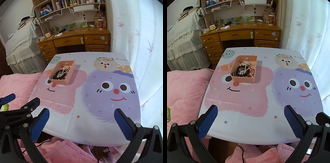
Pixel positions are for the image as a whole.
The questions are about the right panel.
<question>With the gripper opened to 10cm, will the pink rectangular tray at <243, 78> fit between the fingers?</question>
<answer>No</answer>
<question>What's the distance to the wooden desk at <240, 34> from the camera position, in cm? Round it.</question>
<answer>From the viewpoint of this photo, the wooden desk at <240, 34> is 91cm away.</answer>
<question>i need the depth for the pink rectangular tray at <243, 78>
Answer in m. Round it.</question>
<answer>In this image, the depth of the pink rectangular tray at <243, 78> is roughly 0.38m.</answer>
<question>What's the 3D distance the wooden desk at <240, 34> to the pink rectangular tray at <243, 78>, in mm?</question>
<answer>The actual distance between the wooden desk at <240, 34> and the pink rectangular tray at <243, 78> is close to 824mm.</answer>
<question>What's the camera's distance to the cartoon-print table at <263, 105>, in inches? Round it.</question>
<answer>In this image, the depth of the cartoon-print table at <263, 105> is roughly 13in.</answer>
